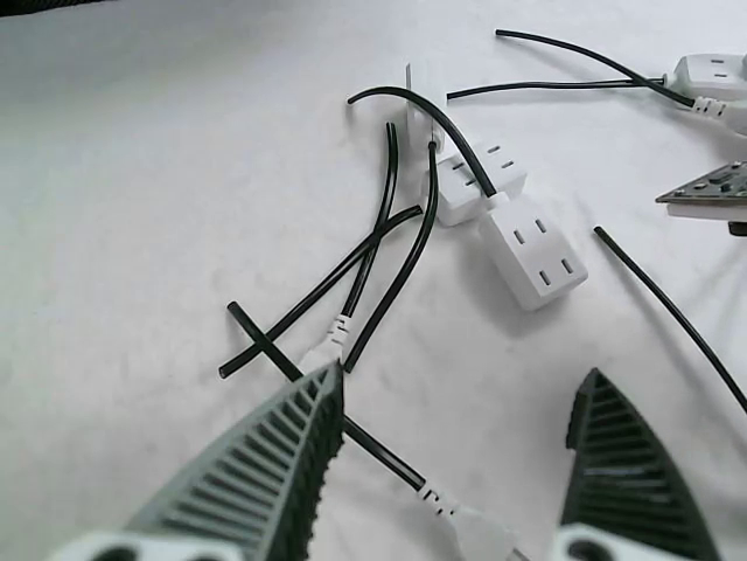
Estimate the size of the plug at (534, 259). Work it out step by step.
Physical span ≈ 5.2 cm
Opposite edges: (494, 197), (558, 295)
Span in pixels = √((558 − 494)² + (295 − 197)²) = 117 px
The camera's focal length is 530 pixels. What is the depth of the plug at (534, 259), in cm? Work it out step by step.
Distance from the camera = focal length × physical span ÷ span in pixels = 530 × 5.2 ÷ 117 = 23.6 cm
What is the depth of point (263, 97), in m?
0.276
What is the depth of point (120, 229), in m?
0.246
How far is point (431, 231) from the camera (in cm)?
23.8
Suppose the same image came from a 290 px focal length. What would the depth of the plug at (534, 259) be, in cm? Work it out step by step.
Distance from the camera = focal length × physical span ÷ span in pixels = 290 × 5.2 ÷ 117 = 12.9 cm
